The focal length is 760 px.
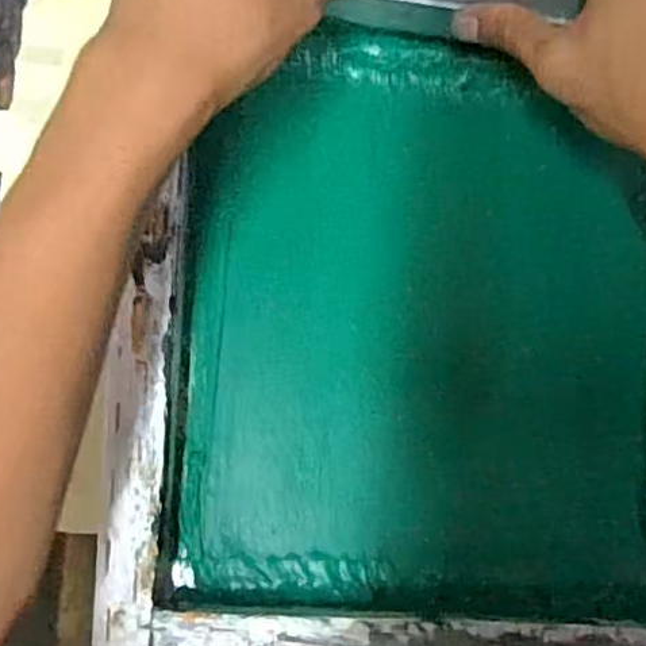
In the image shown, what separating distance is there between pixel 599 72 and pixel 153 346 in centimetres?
24.3

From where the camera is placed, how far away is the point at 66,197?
0.877 feet

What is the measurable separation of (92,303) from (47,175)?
4.6 centimetres

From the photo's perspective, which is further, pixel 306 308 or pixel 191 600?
pixel 306 308

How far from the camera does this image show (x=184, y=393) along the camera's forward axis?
1.331ft

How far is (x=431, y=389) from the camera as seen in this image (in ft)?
1.390

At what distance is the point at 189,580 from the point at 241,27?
0.853 ft

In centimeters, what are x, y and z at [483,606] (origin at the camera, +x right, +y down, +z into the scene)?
(8.5, 15.0, 39.1)

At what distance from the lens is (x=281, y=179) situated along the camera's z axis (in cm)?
43.0

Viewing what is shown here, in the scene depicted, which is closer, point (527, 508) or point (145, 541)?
point (145, 541)

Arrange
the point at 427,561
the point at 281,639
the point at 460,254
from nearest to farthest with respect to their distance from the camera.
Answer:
the point at 281,639
the point at 427,561
the point at 460,254

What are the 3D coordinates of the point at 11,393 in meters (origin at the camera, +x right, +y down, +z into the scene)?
(-0.101, 0.024, 0.253)

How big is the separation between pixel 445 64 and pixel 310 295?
6.02 inches

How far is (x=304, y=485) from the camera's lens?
40.2 cm

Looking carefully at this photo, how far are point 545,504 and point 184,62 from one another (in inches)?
11.32

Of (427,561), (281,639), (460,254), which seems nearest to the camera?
(281,639)

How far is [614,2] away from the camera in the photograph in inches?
13.34

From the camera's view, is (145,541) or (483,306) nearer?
(145,541)

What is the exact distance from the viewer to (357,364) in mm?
423

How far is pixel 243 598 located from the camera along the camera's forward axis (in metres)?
0.385

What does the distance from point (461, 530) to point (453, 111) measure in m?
0.236

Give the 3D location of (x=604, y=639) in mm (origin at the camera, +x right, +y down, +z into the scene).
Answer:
(140, 157, 364)

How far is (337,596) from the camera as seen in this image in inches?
15.29
